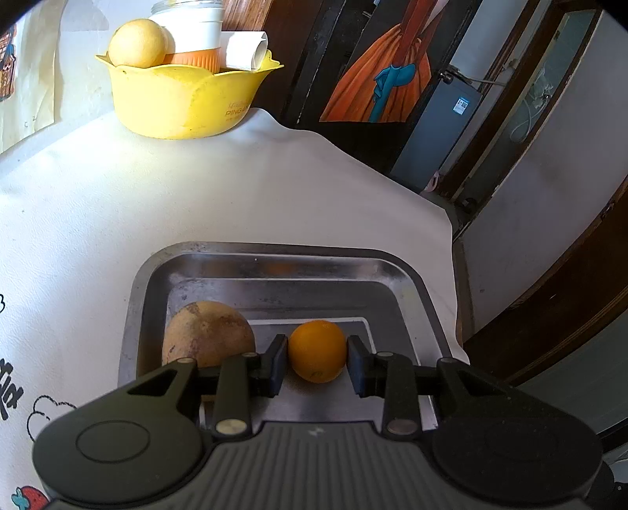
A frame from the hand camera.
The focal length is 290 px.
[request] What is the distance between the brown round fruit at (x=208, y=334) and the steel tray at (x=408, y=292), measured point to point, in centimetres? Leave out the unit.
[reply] 15
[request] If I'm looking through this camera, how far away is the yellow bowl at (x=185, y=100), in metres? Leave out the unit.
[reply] 0.22
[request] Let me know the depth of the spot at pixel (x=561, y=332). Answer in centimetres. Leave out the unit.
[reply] 52
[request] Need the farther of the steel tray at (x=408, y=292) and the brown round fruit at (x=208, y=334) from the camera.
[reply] steel tray
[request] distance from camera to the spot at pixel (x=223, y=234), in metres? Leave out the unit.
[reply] 0.22
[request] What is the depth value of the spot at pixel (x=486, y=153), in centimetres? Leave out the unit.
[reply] 173
